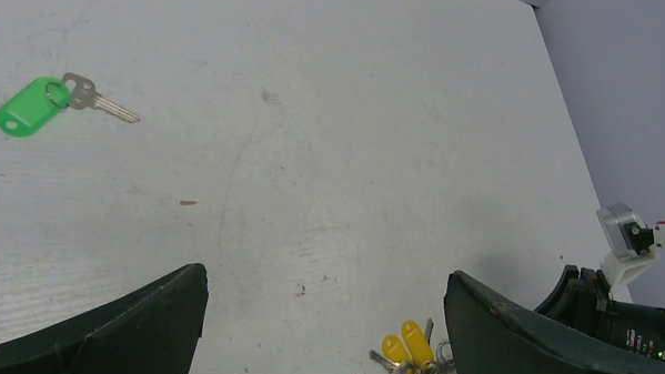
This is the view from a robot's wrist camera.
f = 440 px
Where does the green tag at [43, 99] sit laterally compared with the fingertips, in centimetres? Left by 19.0 cm
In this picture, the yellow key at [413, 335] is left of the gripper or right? Right
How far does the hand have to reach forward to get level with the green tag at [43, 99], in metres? About 0.159 m
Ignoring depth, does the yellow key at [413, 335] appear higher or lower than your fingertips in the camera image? Lower
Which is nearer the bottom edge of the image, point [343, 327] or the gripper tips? Point [343, 327]
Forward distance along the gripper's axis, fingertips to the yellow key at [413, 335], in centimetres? About 10.2 cm
